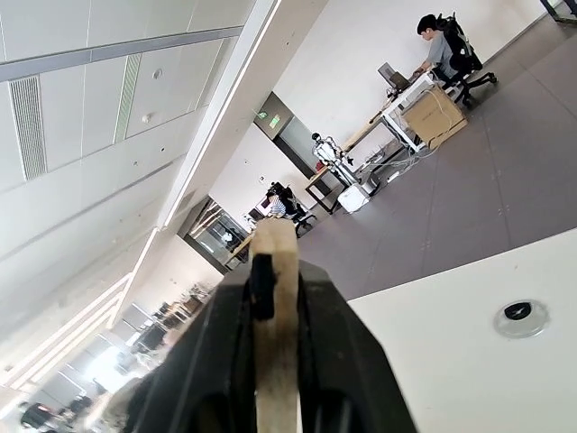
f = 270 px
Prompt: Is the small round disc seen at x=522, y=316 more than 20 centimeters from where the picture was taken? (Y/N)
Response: Y

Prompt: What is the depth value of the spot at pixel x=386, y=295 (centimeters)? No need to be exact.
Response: 54 centimeters

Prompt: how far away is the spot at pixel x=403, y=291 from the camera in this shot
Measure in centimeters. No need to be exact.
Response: 51 centimeters

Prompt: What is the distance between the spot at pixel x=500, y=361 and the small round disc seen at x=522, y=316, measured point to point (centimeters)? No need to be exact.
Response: 6 centimeters

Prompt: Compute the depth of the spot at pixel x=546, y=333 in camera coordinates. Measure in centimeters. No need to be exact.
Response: 28 centimeters

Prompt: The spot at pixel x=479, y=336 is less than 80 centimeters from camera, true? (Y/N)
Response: Y

